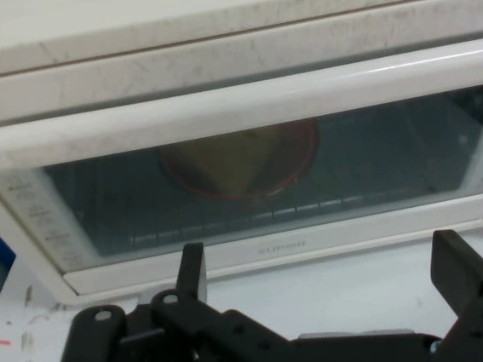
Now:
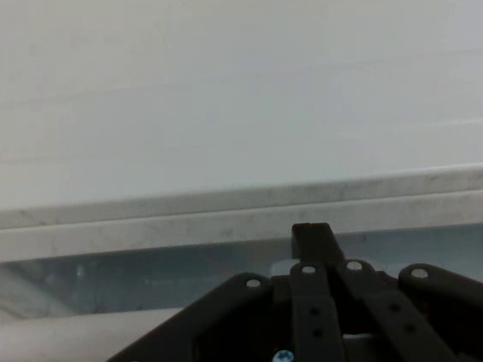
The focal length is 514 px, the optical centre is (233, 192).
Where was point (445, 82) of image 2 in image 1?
out of view
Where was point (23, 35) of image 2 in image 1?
out of view
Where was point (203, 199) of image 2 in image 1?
[177, 28]
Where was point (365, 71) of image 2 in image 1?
out of view
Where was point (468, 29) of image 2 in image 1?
out of view
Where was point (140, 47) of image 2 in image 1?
out of view
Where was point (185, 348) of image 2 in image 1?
on the gripper
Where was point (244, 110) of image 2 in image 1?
out of view
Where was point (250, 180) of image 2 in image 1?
[211, 7]
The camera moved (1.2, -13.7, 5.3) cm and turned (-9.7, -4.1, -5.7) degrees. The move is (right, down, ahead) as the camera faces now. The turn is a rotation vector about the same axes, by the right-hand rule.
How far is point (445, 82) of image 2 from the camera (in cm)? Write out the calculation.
Same point in image 1: out of view, so can't triangulate
Depth: about 20.9 cm
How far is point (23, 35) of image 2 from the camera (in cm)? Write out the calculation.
Same point in image 1: out of view, so can't triangulate
Depth: about 24.7 cm
